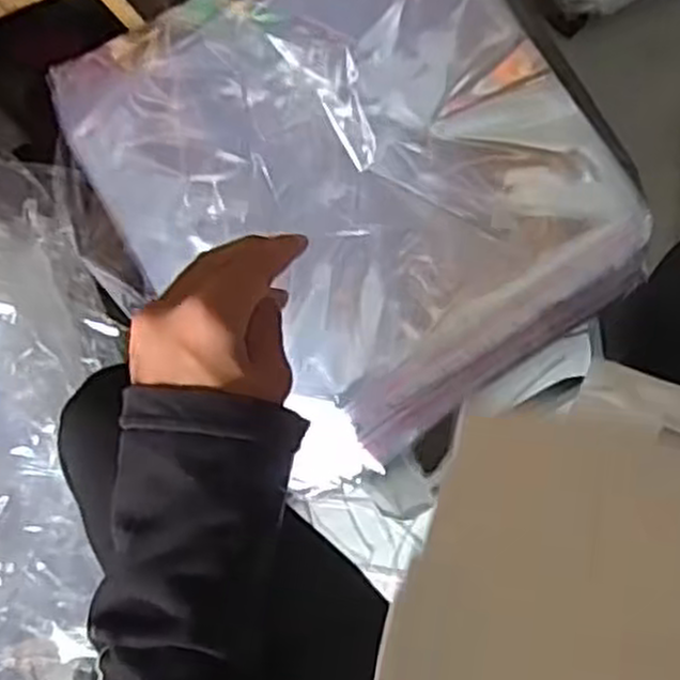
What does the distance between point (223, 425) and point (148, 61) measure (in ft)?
1.125

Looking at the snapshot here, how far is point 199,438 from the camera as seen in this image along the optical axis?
336 millimetres

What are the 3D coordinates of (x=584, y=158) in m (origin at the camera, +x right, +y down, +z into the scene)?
(0.155, -0.111, 0.522)

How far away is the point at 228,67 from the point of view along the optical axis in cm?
59.7

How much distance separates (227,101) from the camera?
23.23 inches

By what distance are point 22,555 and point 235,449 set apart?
380mm

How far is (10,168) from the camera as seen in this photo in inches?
29.91

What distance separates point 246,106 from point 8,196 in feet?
0.904

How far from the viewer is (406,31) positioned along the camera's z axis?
61.4cm

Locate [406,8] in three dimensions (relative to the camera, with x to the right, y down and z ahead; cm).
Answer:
(5.1, -22.6, 61.5)

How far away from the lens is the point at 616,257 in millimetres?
510

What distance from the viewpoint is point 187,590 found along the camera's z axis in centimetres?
32.3

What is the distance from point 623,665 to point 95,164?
45.0 cm

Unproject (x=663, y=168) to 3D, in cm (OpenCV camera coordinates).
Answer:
(39.8, -20.6, 100.8)

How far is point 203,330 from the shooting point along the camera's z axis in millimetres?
334

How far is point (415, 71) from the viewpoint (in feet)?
2.013

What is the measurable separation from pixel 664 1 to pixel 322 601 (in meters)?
0.926
